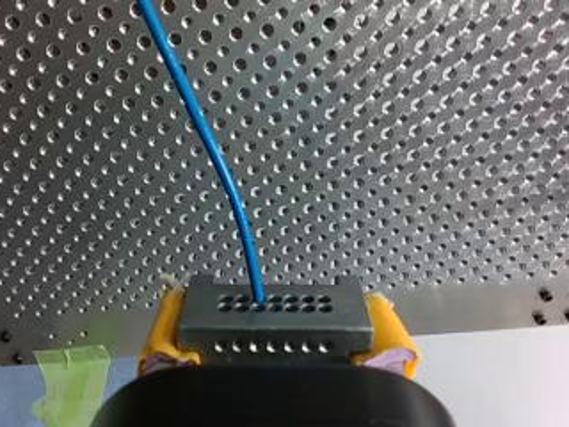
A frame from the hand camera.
Identify whichever of the surface at x=432, y=230 and the surface at x=274, y=72 lies farther from the camera.
Options: the surface at x=274, y=72 | the surface at x=432, y=230
Answer: the surface at x=432, y=230
the depth at the perforated table located at x=425, y=134?
Options: 815 millimeters | 1684 millimeters | 395 millimeters
Answer: 395 millimeters
The surface at x=240, y=63 vs the surface at x=52, y=205: is the first one farther from the camera?
Options: Yes | No
Answer: No
closest to cam between the surface at x=541, y=306 and the surface at x=93, y=84?
Options: the surface at x=541, y=306 | the surface at x=93, y=84
Answer: the surface at x=93, y=84
